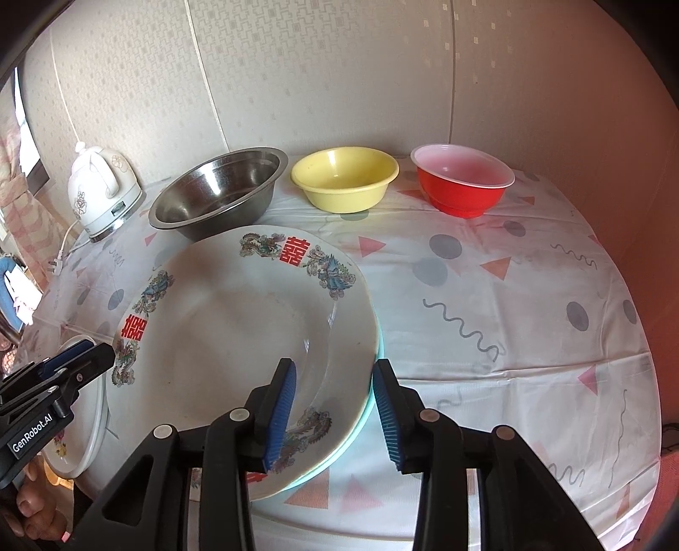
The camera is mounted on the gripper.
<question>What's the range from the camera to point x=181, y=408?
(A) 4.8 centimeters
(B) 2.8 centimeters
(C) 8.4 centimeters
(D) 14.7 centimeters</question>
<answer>(D) 14.7 centimeters</answer>
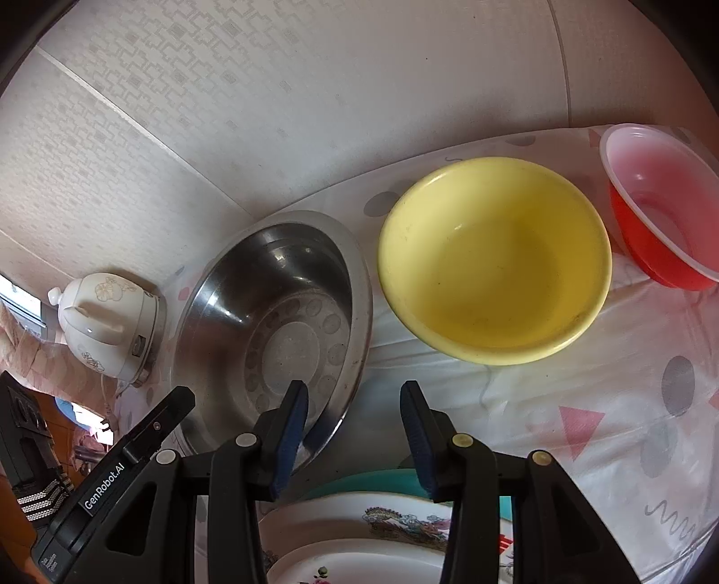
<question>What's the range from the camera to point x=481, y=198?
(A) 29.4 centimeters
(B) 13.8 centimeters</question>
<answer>(B) 13.8 centimeters</answer>
